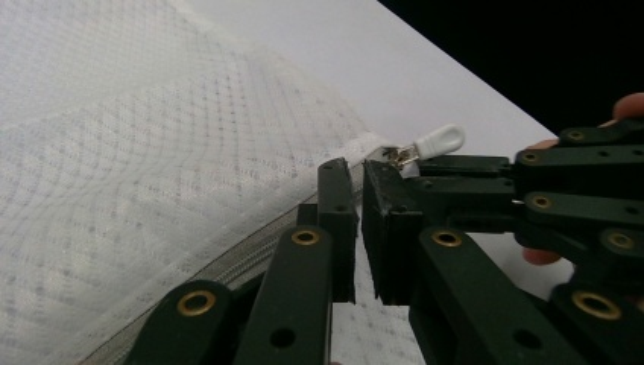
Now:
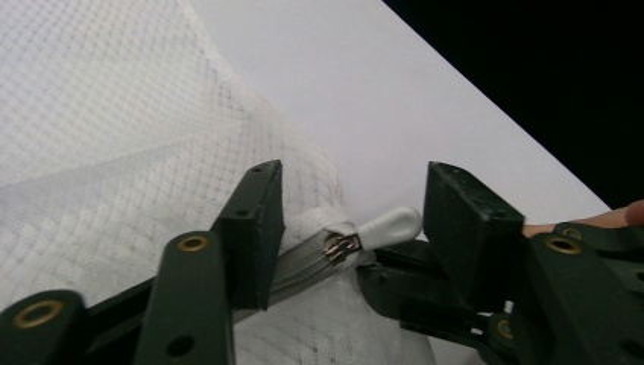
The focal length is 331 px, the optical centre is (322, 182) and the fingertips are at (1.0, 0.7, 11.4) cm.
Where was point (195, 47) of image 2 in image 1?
[166, 5]
